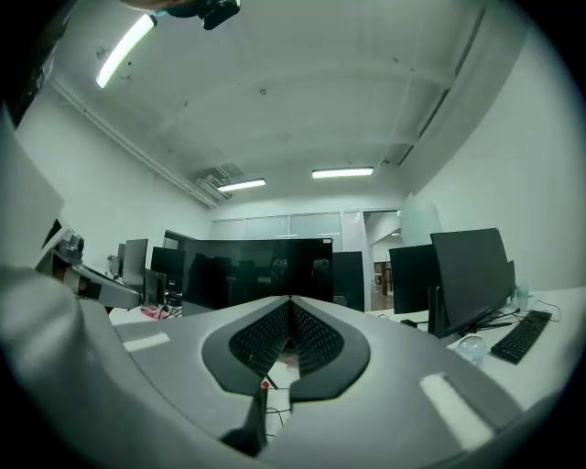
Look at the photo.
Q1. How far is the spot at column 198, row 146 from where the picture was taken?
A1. ~237.1cm

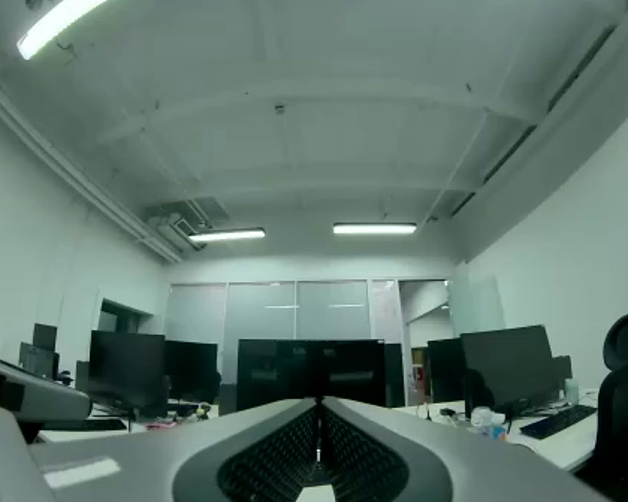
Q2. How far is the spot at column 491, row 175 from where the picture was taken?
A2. ~271.2cm

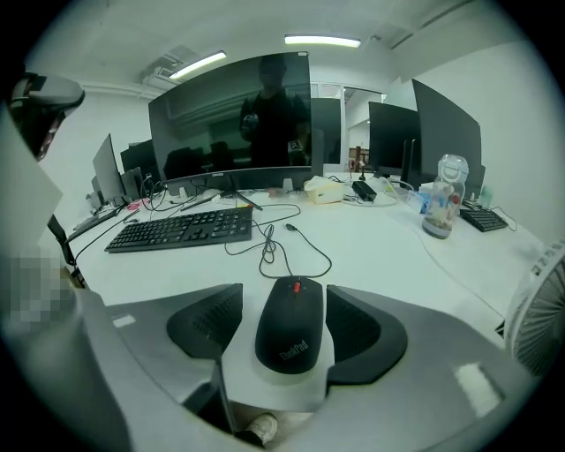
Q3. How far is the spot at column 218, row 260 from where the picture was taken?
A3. ~20.3cm

